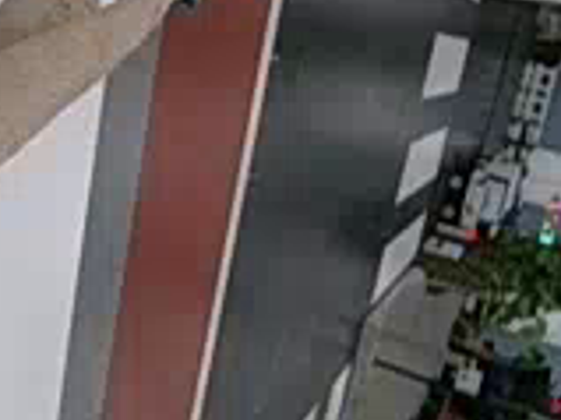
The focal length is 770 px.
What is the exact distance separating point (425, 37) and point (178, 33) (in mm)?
3927

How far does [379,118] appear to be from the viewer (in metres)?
5.40

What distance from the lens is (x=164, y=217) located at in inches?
110.24

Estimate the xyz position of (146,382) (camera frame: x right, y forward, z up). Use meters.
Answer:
(-0.547, 3.070, -0.696)

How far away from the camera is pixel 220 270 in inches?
134.18

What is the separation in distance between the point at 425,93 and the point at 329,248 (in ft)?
7.15

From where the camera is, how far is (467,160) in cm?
1036.0

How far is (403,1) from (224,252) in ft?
8.46

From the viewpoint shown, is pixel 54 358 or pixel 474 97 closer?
pixel 54 358

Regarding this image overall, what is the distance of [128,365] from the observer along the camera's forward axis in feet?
9.48

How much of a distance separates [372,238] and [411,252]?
211.6 centimetres

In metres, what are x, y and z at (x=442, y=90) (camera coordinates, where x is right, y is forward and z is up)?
(1.459, 7.338, 1.118)

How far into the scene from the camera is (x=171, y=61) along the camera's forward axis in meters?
2.50

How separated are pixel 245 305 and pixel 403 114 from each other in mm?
2757

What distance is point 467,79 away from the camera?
8632 mm

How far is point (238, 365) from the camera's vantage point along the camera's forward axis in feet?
13.19

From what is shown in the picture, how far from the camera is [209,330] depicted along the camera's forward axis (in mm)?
3478

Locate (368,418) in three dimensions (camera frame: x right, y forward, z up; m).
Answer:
(0.832, 7.955, -2.064)

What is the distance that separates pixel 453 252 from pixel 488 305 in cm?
68.0
